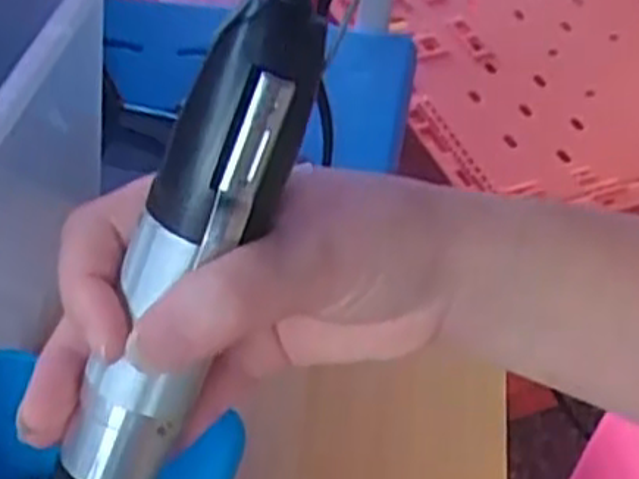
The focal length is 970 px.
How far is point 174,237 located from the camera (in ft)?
0.813

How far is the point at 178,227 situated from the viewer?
9.72 inches

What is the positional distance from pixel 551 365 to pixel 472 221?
6.1 centimetres

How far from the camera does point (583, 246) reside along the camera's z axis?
305mm

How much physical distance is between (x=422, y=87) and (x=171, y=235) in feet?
2.908

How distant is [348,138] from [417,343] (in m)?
0.698

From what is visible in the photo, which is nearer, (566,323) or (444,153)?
(566,323)

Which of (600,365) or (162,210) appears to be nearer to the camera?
(162,210)

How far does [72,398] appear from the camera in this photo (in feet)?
0.902

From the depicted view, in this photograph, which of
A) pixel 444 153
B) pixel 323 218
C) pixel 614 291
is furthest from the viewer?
pixel 444 153

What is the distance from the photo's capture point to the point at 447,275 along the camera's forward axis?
274mm

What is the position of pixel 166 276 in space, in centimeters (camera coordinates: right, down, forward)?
(-4.0, 1.0, 25.2)

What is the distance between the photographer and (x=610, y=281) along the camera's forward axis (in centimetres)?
30.2

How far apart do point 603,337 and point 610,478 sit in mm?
151

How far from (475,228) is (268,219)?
6.5cm

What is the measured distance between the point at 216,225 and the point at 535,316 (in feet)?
0.361

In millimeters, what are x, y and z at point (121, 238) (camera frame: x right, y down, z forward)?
(-55, 0, 268)

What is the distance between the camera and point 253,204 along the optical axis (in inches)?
9.59

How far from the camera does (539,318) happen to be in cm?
30.0

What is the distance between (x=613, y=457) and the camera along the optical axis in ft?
1.403

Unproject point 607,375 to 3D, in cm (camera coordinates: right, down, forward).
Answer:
(9.3, 4.4, 31.4)

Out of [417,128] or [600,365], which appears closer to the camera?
[600,365]

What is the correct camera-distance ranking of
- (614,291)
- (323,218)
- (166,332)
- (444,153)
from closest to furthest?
(166,332) < (323,218) < (614,291) < (444,153)
